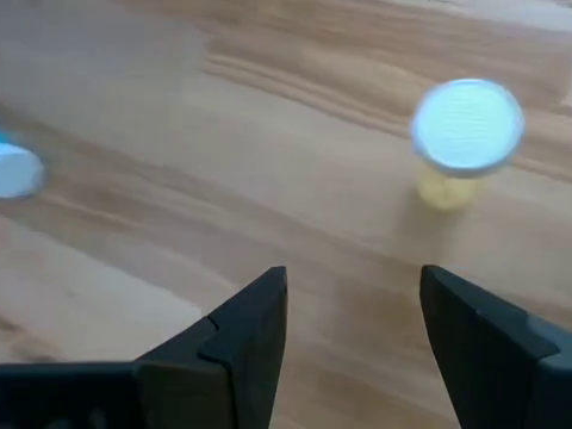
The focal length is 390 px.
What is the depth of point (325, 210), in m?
0.169
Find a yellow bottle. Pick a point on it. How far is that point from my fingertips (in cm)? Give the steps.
Where the fingertips would meet: at (360, 279), depth: about 10.9 cm
Yellow bottle: at (466, 131), depth: about 10.1 cm
Ahead = object depth - fingertip depth = 10.1 - 10.9 = -0.8 cm
Right of the fingertips: about 2.7 cm
Down from the fingertips: about -4.0 cm
Distance = sqrt(ahead^2 + right^2 + down^2) = sqrt((-0.8)^2 + 2.7^2 + (-4.0)^2) = 4.9 cm
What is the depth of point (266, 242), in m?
0.172
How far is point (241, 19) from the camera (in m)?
0.199
